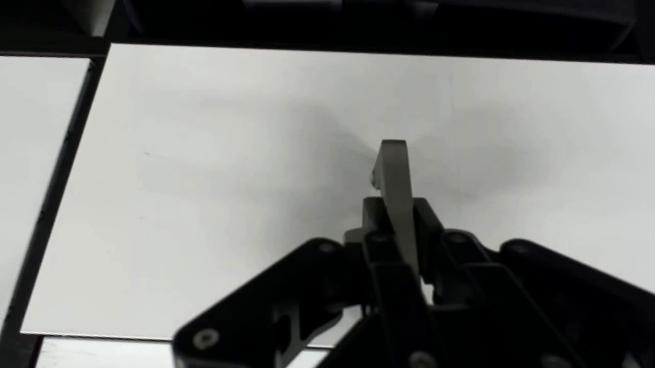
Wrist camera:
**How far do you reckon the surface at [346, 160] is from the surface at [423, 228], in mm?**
83 millimetres

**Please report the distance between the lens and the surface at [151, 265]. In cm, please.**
19.4 centimetres

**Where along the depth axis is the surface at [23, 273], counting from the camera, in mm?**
198 millimetres

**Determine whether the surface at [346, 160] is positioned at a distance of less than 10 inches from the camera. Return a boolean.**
true

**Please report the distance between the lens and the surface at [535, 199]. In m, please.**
0.210 metres

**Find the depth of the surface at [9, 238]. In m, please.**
0.205 metres

